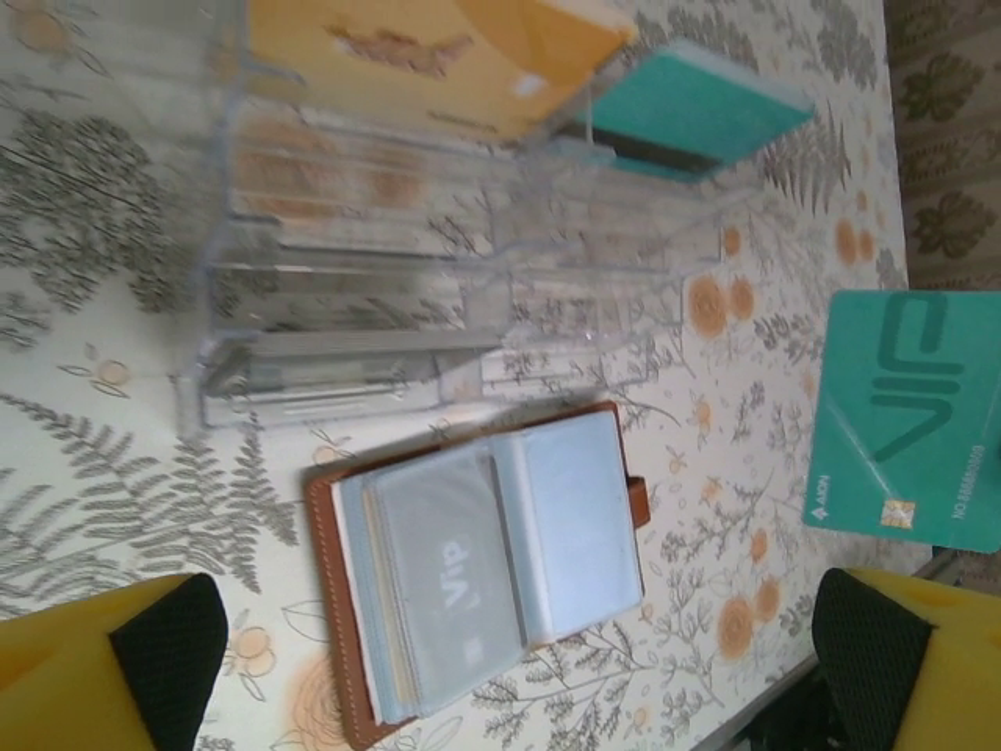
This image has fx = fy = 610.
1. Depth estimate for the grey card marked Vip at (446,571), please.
Depth: 24.0 cm.
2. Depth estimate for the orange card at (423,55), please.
Depth: 14.6 cm.
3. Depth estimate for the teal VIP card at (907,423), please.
Depth: 16.8 cm.
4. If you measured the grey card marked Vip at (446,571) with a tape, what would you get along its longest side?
It's 9.1 cm long.
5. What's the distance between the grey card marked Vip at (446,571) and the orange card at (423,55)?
About 18.1 cm.
